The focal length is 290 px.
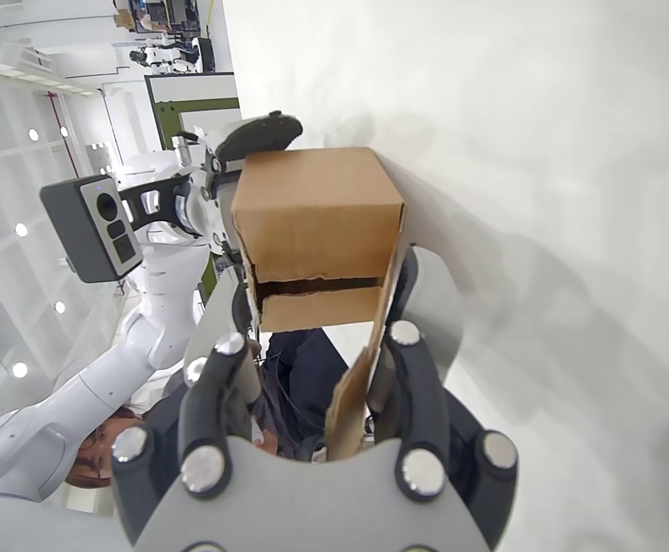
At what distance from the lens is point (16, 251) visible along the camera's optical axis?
163.58 inches

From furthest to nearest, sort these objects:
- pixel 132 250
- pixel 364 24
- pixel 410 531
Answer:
1. pixel 132 250
2. pixel 364 24
3. pixel 410 531

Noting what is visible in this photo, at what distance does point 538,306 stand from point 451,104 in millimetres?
93

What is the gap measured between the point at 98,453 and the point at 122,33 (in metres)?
6.047

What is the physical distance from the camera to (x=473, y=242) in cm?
13.7

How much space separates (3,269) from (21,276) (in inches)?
12.83

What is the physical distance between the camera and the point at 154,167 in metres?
0.286

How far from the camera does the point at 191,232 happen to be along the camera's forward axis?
0.903 feet

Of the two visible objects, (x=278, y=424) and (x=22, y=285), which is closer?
(x=278, y=424)

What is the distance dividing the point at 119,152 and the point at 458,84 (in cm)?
743.7

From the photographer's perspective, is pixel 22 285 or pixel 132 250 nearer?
pixel 132 250

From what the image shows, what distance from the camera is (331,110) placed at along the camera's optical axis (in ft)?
0.746

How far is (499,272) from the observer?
12.8 cm

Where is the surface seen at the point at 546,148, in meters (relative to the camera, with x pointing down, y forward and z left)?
(-0.043, 0.095, -0.072)

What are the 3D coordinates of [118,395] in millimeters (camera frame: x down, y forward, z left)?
(206, 477, 373)

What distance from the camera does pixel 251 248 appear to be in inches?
5.13

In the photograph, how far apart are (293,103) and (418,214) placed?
214mm

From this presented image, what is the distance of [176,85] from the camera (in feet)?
4.335

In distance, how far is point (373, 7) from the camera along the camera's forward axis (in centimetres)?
14.9

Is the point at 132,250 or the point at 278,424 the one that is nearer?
the point at 132,250

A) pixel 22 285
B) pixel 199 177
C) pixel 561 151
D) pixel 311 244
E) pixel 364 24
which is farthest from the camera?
pixel 22 285

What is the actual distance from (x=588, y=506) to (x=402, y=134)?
0.637 feet

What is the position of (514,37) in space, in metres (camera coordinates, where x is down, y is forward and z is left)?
(-0.082, 0.093, -0.062)
